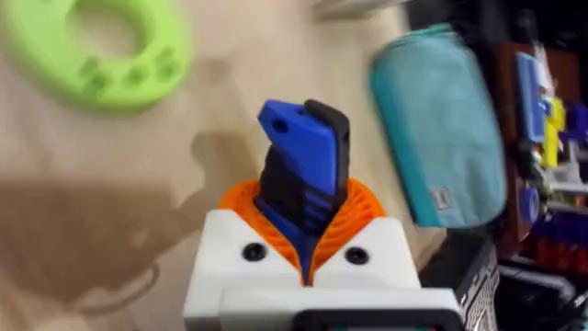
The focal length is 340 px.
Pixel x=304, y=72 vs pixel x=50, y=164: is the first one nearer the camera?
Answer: Nope.
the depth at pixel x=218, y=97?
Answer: About 25.9 cm.
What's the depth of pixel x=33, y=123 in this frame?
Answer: About 17.8 cm.
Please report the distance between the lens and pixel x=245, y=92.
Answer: About 27.8 cm.
